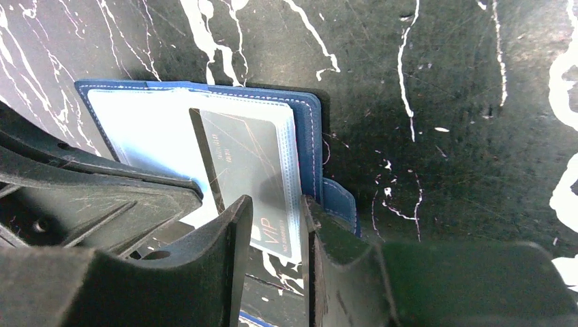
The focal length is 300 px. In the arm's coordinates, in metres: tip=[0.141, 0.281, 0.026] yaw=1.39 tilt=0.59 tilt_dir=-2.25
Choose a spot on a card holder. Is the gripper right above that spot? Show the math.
Card holder: pixel (310, 129)
Going straight down, the gripper lands at: (279, 195)
Error right in the image ≈ 0.015 m
Error up in the image ≈ 0.041 m
Image right, in the arm's axes = (cos(yaw), sin(yaw)) = (cos(1.39), sin(1.39)) = (0.180, 0.984)
Image up, in the arm's axes = (-sin(yaw), cos(yaw)) = (-0.984, 0.180)
Move = error right * image right + error up * image up = 0.015 * (0.180, 0.984) + 0.041 * (-0.984, 0.180) = (-0.038, 0.022) m
Target = tip + move = (0.141, 0.281) + (-0.038, 0.022) = (0.103, 0.303) m
Distance to move = sqrt((-0.038)^2 + 0.022^2) = 0.044 m
Lined up (within 0.02 m)? 0.044 >= 0.02, so no
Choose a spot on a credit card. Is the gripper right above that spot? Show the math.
Credit card: pixel (245, 157)
Going straight down, the gripper lands at: (279, 195)
Error right in the image ≈ -0.018 m
Error up in the image ≈ 0.020 m
Image right, in the arm's axes = (cos(yaw), sin(yaw)) = (cos(1.39), sin(1.39)) = (0.180, 0.984)
Image up, in the arm's axes = (-sin(yaw), cos(yaw)) = (-0.984, 0.180)
Move = error right * image right + error up * image up = -0.018 * (0.180, 0.984) + 0.020 * (-0.984, 0.180) = (-0.023, -0.014) m
Target = tip + move = (0.141, 0.281) + (-0.023, -0.014) = (0.118, 0.267) m
Distance to move = sqrt((-0.023)^2 + (-0.014)^2) = 0.027 m
Lined up (within 0.02 m)? 0.027 >= 0.02, so no
